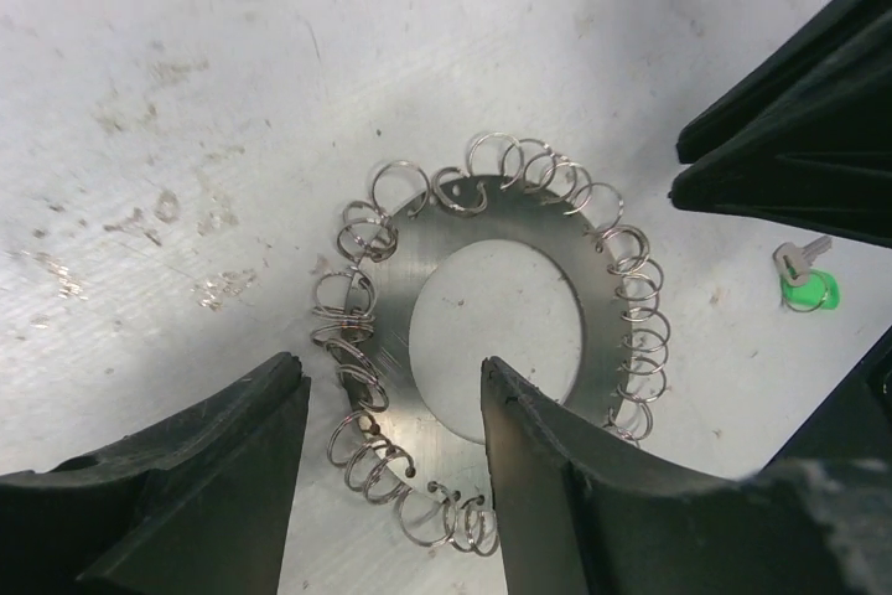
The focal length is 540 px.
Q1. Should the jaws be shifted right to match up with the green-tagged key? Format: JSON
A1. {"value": true}

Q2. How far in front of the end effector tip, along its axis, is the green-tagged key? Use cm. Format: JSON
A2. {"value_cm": 12.0}

